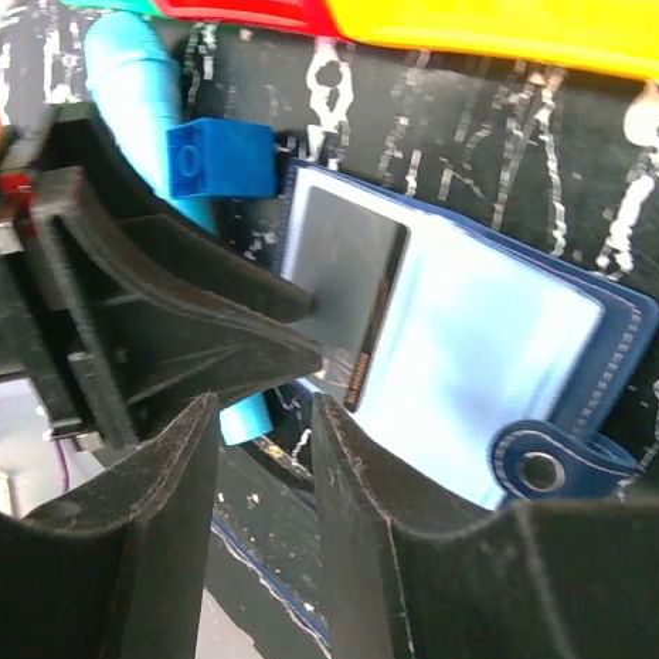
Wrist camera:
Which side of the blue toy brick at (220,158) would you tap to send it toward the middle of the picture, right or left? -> left
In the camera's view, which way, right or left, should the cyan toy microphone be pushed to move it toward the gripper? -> right
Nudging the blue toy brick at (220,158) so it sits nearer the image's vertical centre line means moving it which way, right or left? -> right
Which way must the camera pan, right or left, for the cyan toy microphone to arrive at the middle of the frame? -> left
